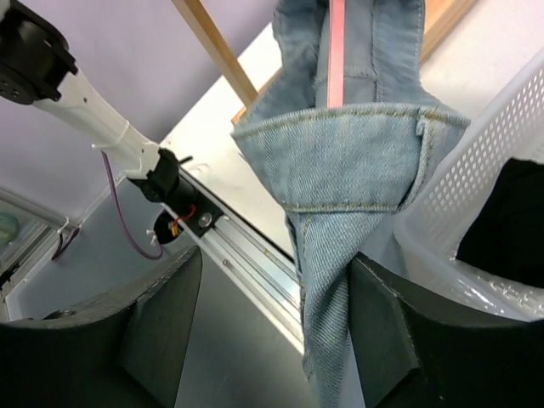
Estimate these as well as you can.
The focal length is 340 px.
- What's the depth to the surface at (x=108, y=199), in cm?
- I'd say 85.6 centimetres.
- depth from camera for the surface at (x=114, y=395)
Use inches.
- 2.7 inches.
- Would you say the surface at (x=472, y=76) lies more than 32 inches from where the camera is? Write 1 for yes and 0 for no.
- 0
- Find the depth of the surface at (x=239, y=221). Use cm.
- Roughly 62.8 centimetres.
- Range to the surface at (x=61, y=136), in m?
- 0.763 metres.
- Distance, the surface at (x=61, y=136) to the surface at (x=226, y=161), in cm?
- approx 39.3 centimetres
